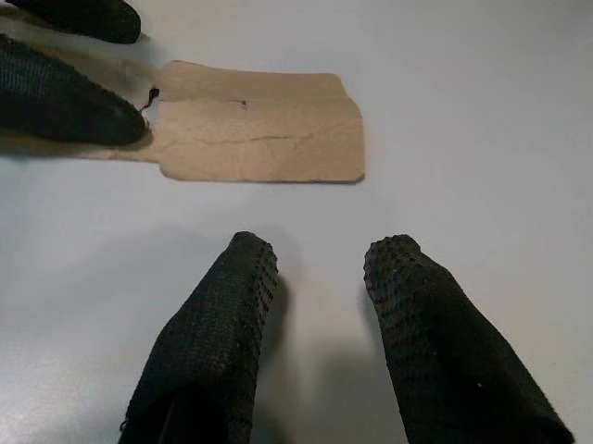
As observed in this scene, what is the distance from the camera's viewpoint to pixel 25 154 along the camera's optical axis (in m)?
0.129

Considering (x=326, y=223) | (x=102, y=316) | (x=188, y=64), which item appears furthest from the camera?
(x=188, y=64)

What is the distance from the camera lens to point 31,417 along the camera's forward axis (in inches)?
3.47

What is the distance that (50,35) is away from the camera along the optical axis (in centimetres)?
16.4

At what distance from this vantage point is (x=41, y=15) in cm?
16.4

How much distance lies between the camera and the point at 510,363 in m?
0.060

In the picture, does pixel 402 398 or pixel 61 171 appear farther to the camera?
pixel 61 171

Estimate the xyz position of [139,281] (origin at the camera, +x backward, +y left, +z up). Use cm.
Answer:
(-11.0, 4.6, -1.9)

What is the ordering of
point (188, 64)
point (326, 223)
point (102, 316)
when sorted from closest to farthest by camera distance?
point (102, 316) → point (326, 223) → point (188, 64)

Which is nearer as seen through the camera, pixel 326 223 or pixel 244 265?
pixel 244 265

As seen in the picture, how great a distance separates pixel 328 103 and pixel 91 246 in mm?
114

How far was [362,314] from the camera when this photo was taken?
117 millimetres

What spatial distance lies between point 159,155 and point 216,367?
103mm

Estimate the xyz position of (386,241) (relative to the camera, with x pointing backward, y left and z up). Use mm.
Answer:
(-101, -25, -6)

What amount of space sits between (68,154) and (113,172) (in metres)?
0.017

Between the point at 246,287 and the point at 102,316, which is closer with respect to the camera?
the point at 246,287

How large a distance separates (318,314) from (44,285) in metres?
0.079

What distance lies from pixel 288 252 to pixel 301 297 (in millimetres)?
17

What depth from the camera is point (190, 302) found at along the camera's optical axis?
69 mm

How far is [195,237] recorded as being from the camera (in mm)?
122

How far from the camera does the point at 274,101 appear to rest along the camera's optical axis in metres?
0.165

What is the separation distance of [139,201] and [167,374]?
0.082 meters

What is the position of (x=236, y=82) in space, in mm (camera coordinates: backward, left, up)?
(-172, 27, 63)
